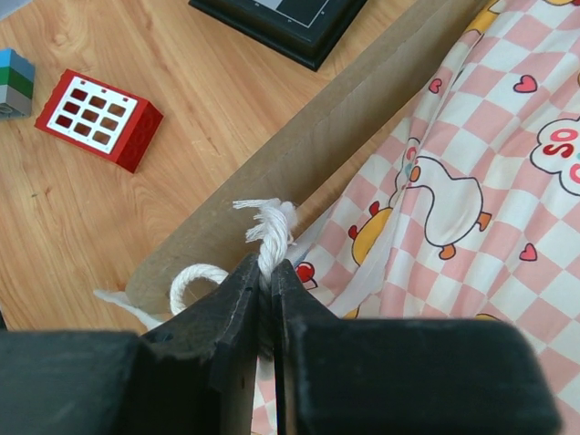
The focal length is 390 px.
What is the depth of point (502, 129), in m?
0.18
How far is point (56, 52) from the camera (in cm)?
41.2
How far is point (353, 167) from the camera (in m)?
0.34
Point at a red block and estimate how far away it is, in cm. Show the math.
Location: (99, 118)
Edge pixels: (51, 95), (150, 141)
Size in pixels = √((150 - 51)² + (141 - 95)²) = 109 px
True size ≈ 10.1 cm
Depth = focal length · true size / size in pixels = 390 · 10.1 / 109 = 36.1 cm
